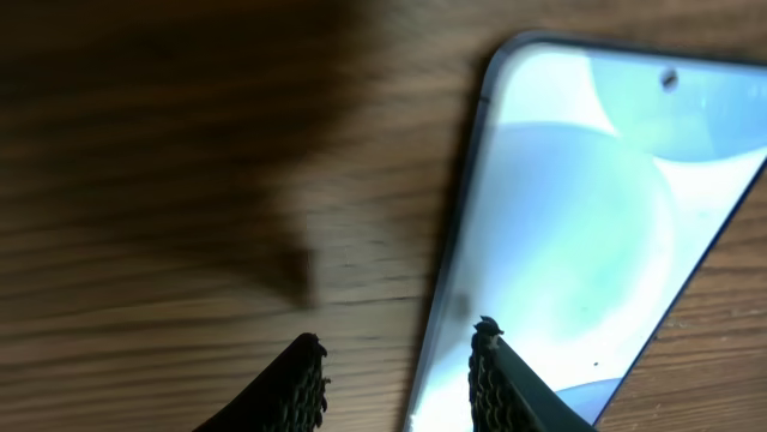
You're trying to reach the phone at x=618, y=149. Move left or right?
right
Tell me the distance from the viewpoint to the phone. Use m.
approx. 0.09 m
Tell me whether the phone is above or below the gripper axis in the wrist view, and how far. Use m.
0.05 m up
